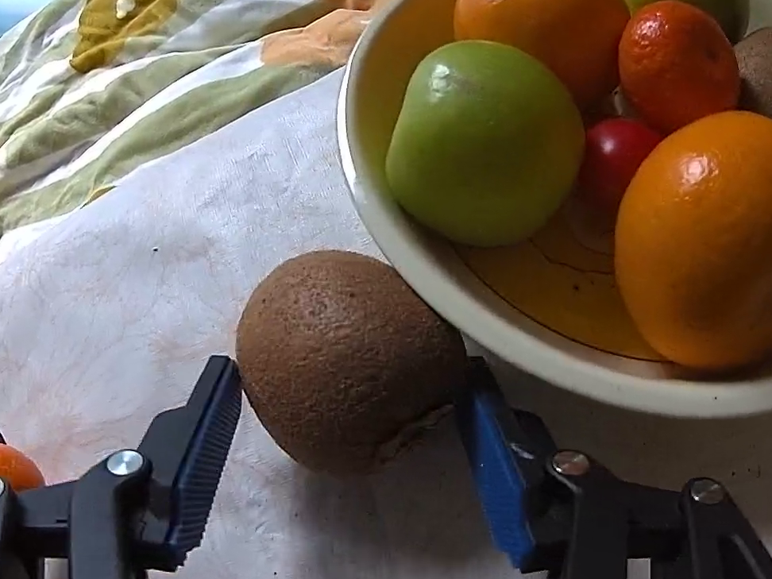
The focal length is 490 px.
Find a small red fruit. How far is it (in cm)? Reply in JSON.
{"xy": [619, 144], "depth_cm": 11.2}
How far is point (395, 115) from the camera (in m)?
0.154
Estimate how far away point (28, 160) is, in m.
0.596
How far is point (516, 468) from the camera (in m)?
0.076
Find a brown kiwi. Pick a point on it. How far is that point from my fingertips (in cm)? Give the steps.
Where the fingertips would meet: pixel (347, 379), depth ≈ 12.9 cm
Brown kiwi: pixel (349, 366), depth ≈ 9.8 cm
Forward = object depth − fingertip depth = 9.8 − 12.9 = -3.1 cm
Right of the fingertips ≈ 0.0 cm
Down from the fingertips ≈ -1.2 cm
Total distance = √(forward² + right² + down²) = √((-3.1)² + 0.0² + (-1.2)²) = 3.3 cm
